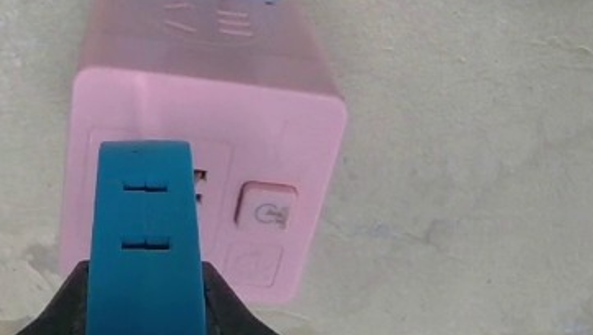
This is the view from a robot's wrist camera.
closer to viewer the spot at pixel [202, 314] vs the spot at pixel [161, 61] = The spot at pixel [202, 314].
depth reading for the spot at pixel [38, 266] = 27.6 cm.
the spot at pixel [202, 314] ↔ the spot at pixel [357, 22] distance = 16.1 cm.
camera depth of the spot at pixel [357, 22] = 23.7 cm.
